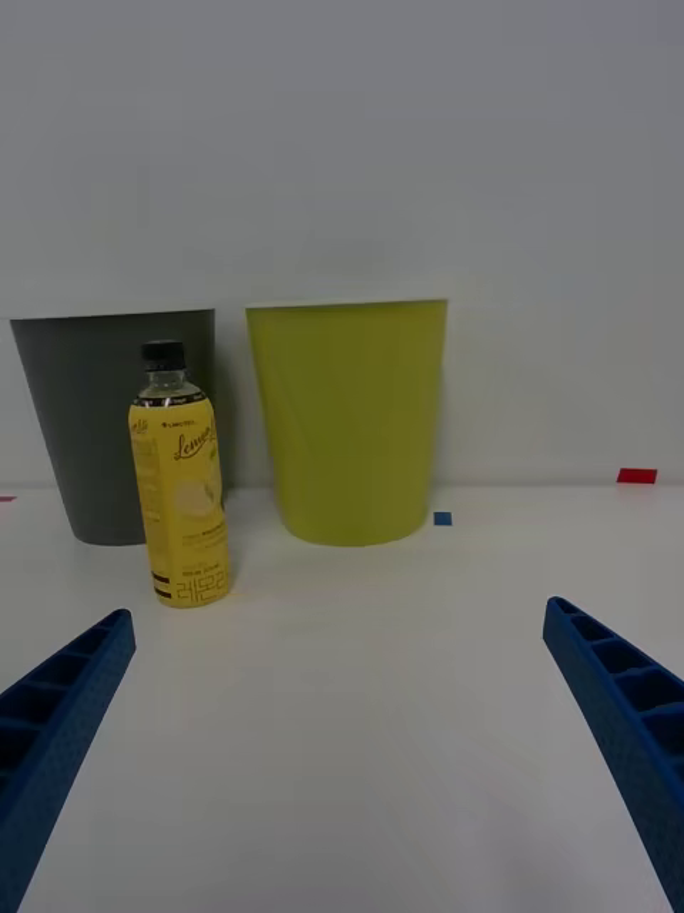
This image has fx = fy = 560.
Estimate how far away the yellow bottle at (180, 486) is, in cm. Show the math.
Physical span ≈ 20.6 cm
Edges: (160, 342), (197, 606)
Apparent span = √((197 − 160)² + (606 − 342)²) = 267 px
Depth = focal length × physical span / apparent span = 560 × 20.6 / 267 = 43.2 cm
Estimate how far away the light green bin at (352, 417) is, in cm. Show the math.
Physical span ≈ 22.4 cm
Edges: (346, 305), (355, 545)
Apparent span = √((355 − 346)² + (545 − 305)²) = 240 px
Depth = focal length × physical span / apparent span = 560 × 22.4 / 240 = 52.3 cm
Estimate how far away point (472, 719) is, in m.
0.316
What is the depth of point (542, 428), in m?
0.673
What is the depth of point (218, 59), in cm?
57.4
